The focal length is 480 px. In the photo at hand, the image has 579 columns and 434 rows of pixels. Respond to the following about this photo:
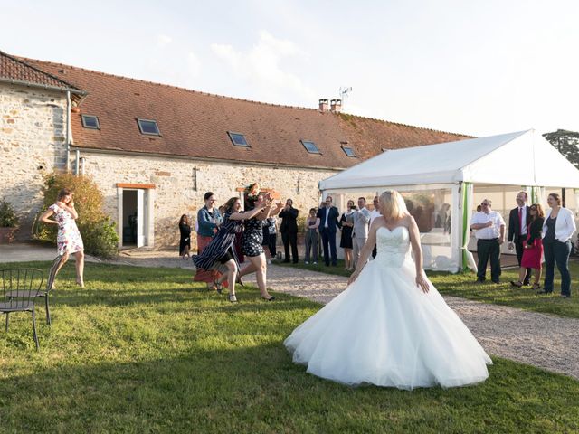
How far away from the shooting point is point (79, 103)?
51.9 ft

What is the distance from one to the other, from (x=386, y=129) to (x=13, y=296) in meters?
21.2

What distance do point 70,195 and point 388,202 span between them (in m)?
5.30

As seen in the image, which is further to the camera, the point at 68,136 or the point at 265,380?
the point at 68,136

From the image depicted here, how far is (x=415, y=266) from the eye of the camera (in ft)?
14.0

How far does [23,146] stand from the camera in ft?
45.8

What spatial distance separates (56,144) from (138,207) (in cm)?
319

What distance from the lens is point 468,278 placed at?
9.75 metres

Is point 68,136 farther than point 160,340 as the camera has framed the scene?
Yes

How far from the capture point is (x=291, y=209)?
1235cm

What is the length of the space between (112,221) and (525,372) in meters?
13.7

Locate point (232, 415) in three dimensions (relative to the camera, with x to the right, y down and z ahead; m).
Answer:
(-0.39, 1.35, 3.23)

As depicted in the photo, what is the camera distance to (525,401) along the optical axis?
348 cm

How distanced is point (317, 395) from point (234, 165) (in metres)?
14.7

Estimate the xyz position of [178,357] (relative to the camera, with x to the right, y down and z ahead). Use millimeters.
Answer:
(-1025, 1301, 4402)

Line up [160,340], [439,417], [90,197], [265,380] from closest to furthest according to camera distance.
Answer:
[439,417]
[265,380]
[160,340]
[90,197]

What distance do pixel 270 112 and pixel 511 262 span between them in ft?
41.5

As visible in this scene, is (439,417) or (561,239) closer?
(439,417)

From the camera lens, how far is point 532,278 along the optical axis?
975cm

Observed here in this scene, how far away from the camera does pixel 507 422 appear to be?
3148mm

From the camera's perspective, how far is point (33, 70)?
46.9ft

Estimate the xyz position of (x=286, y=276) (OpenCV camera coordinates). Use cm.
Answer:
(-7, 124, 995)

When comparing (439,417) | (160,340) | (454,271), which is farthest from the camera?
(454,271)
